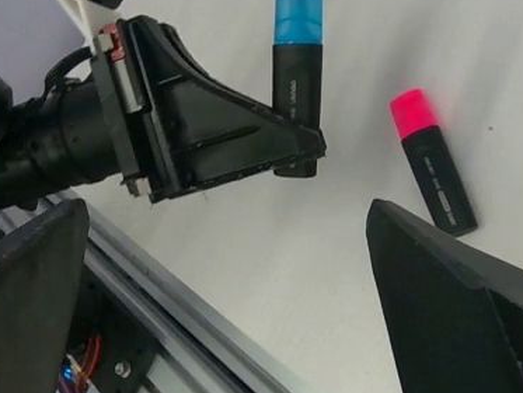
### What's the along-axis gap between the gripper tips and the pink cap @ <412, 114>? A rough figure will do.
about 18 centimetres

### If the hand keeps moving straight where it points, how far until the fingertips are level with the black marker @ <297, 65>? A rough figure will do.
about 14 centimetres

### How far do the fingertips need to slide left or right to match up with the pink cap @ <412, 114>? A rough figure will do.
right by 13 centimetres

### Quick one: fingertip distance to the blue cap @ <300, 2>? A rough figure will do.
about 18 centimetres

### Identify whether the black marker @ <297, 65> is left or right of the gripper in the image.
right

